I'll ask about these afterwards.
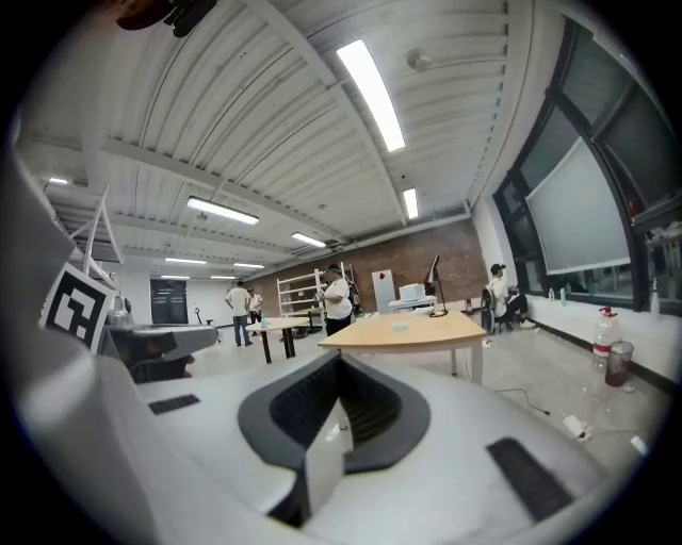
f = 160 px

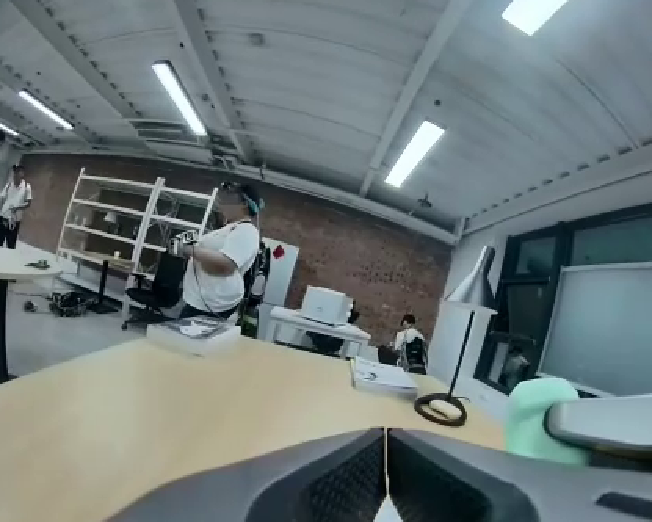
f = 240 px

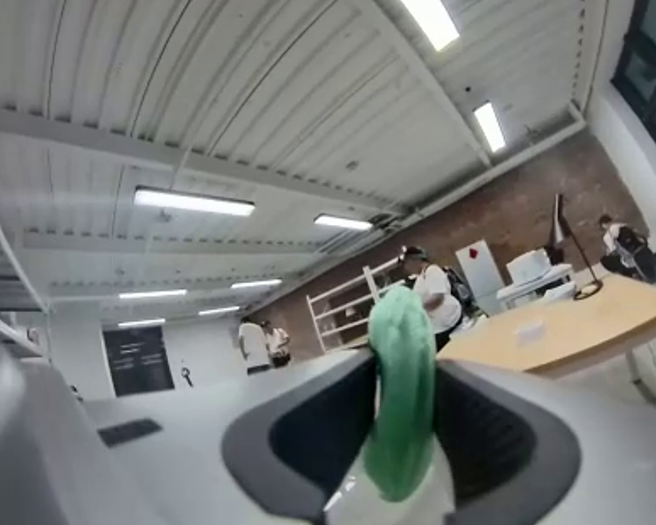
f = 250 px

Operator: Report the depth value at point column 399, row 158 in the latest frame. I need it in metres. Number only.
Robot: 3.22
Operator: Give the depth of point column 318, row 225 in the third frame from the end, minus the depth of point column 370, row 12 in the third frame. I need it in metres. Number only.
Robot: 2.77
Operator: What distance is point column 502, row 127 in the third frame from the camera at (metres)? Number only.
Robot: 2.86
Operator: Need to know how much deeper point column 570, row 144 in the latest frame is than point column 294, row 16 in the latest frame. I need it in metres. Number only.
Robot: 1.44
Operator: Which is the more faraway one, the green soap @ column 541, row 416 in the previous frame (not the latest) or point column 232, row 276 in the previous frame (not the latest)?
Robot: point column 232, row 276 in the previous frame (not the latest)
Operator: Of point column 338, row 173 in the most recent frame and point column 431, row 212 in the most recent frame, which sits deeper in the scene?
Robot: point column 431, row 212 in the most recent frame
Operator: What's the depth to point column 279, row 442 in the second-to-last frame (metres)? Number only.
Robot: 0.30
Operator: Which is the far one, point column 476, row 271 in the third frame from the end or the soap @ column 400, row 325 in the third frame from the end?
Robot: point column 476, row 271 in the third frame from the end
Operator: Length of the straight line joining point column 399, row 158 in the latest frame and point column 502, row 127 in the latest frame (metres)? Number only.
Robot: 1.72
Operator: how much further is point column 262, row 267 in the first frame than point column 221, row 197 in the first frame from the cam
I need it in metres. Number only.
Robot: 3.87
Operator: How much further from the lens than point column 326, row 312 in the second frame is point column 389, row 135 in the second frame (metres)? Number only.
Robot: 0.51
